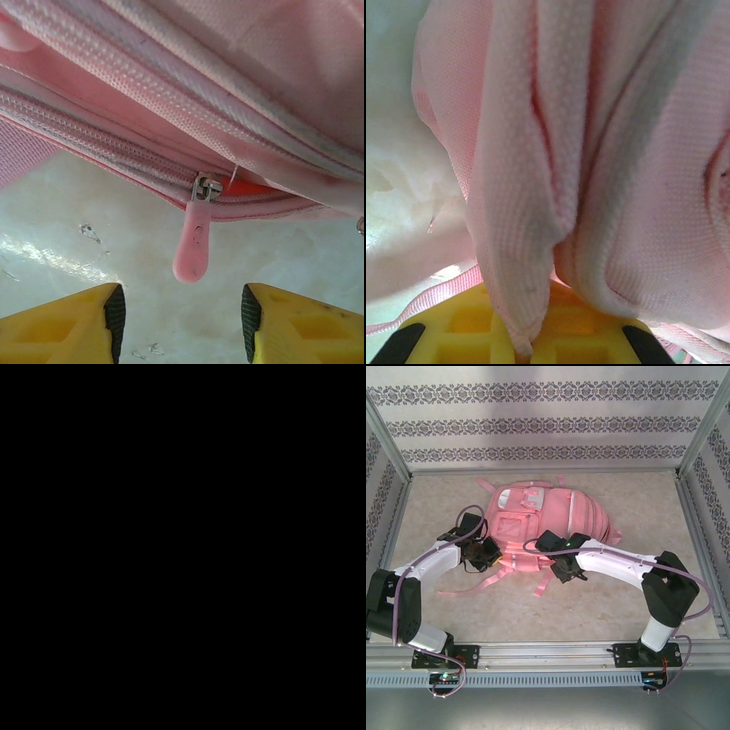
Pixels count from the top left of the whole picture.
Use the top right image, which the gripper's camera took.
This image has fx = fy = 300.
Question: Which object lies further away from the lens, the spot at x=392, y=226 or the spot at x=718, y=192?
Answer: the spot at x=392, y=226

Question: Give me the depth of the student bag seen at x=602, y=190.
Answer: approx. 61 mm

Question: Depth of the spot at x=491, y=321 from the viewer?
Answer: approx. 70 mm

